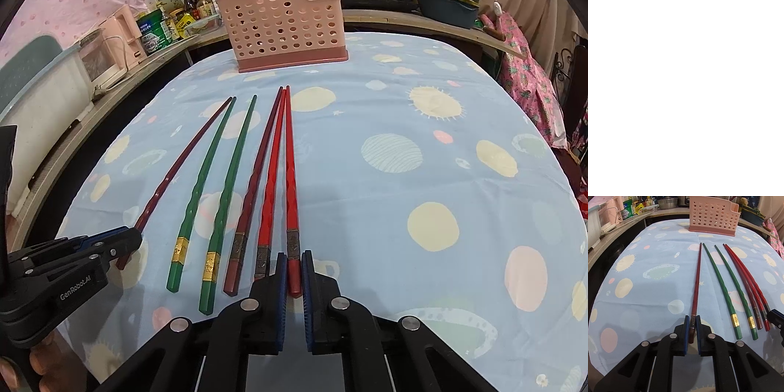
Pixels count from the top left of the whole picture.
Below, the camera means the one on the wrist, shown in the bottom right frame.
(1) Is the spot at (678, 366) more distant from the camera than 20 centimeters? True or false?
Solution: false
(2) From this vantage point, how far off is the pink perforated utensil holder at (713, 215)?
Solution: around 22 centimeters
(3) closer to camera: the spot at (741, 233) or the blue planet-print tablecloth at (644, 301)?
Solution: the blue planet-print tablecloth at (644, 301)
(4) Tell me if the dark red chopstick at (697, 280) is nearer to the camera than 30 centimeters. True or false?
Solution: true
(5) need distance the dark red chopstick at (697, 280) to the blue planet-print tablecloth at (644, 301)
Solution: around 10 centimeters
(6) How far does the camera sit from the spot at (734, 322)?
Solution: around 12 centimeters
(7) How far off is the spot at (660, 310) from whoever took this picture?
Solution: around 14 centimeters
(8) Can you see whether the spot at (680, 214) or the spot at (761, 345) is farther from the camera?
Solution: the spot at (680, 214)
